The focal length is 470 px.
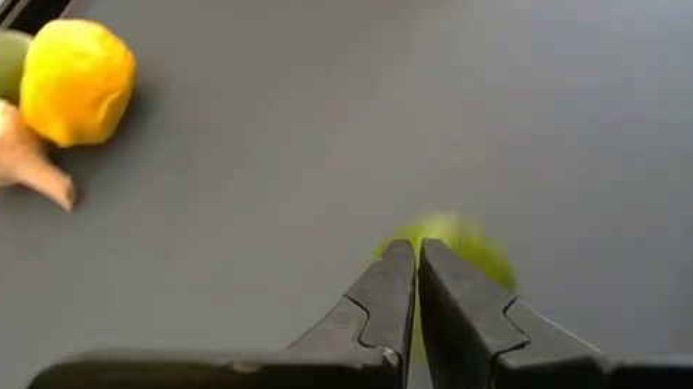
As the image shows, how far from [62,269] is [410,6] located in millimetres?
221

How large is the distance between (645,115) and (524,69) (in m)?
0.06

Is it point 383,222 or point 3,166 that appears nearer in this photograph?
point 383,222

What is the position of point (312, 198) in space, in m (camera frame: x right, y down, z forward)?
(-0.015, 0.002, 0.212)

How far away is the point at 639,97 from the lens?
20.1cm

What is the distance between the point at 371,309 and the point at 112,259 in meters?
0.19

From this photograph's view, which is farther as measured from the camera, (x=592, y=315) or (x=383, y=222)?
(x=383, y=222)

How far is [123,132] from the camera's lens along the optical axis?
9.97 inches

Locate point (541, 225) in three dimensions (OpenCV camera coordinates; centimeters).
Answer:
(8.0, 1.3, 18.4)

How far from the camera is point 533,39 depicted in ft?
0.75

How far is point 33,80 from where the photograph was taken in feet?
0.72

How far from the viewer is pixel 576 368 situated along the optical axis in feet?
0.13

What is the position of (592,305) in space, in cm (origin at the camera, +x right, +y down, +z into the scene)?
(9.1, 4.1, 16.7)

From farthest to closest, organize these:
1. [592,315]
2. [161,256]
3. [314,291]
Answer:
[161,256]
[314,291]
[592,315]

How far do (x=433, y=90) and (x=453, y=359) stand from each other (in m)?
0.17

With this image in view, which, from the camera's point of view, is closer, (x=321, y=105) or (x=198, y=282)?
(x=198, y=282)

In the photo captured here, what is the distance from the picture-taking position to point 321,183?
0.703 ft

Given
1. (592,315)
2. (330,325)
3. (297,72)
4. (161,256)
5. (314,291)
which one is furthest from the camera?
(297,72)

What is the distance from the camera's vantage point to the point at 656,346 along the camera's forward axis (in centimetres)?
15.6

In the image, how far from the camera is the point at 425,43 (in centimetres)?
24.1

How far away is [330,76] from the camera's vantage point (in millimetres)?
243

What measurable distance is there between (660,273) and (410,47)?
6.12 inches

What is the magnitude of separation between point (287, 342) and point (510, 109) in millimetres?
142
